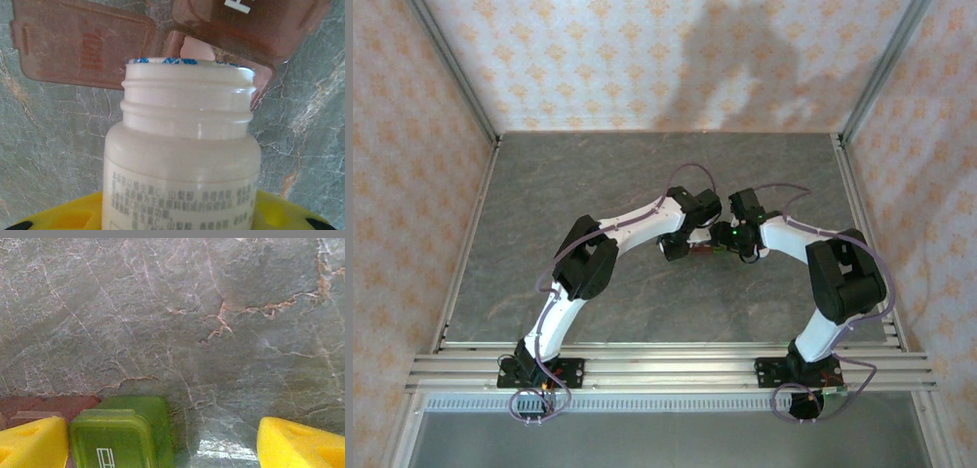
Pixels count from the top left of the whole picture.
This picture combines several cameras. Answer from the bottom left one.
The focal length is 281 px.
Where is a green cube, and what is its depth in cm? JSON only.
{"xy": [119, 449], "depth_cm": 8.7}
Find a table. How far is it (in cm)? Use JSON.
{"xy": [145, 263], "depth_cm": 9.8}
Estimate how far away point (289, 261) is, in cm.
8.2
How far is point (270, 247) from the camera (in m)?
0.084
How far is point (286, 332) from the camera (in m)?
0.086
